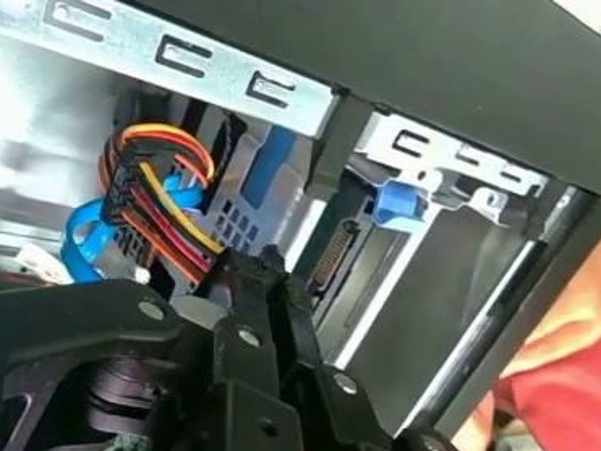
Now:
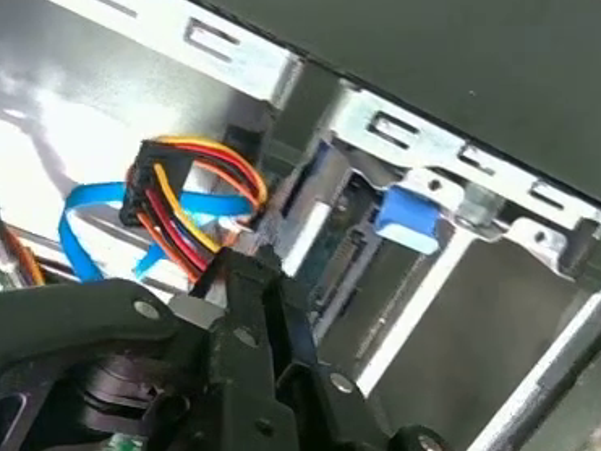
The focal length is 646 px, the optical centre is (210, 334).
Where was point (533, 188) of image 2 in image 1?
[503, 170]
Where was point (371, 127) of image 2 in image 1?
[395, 144]
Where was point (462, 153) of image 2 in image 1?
[459, 152]
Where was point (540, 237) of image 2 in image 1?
[490, 200]
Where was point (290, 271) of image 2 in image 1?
[290, 268]
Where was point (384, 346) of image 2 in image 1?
[369, 311]
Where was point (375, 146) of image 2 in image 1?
[391, 159]
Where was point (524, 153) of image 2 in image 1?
[506, 147]
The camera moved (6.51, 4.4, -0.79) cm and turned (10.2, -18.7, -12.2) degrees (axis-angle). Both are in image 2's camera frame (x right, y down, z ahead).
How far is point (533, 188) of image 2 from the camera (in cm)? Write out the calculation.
Same point in image 1: (503, 170)
Lens distortion: small
With the camera's turn undone = (503, 170) rotated by (-10.2, 18.7, 12.2) degrees = (826, 368)
Parallax in x = 826 − 533 = 293 px
Pixels from centre = 826 − 210 = 616 px
Depth = (focal length × move right − pixels from centre × move ahead) ÷ parallax = (646 × 6.51 − 616 × (-0.79)) ÷ 293 = (4205.46 − (-486.64)) ÷ 293 = 4692.1 ÷ 293 = 16.0 cm
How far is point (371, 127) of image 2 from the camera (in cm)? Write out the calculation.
Same point in image 1: (395, 144)
Lens distortion: small
With the camera's turn undone = (395, 144) rotated by (-10.2, 18.7, 12.2) degrees = (676, 315)
Parallax in x = 676 − 371 = 305 px
Pixels from centre = 676 − 210 = 466 px
Depth = (focal length × move right − pixels from centre × move ahead) ÷ parallax = (646 × 6.51 − 466 × (-0.79)) ÷ 305 = (4205.46 − (-368.14)) ÷ 305 = 4573.6 ÷ 305 = 15.0 cm
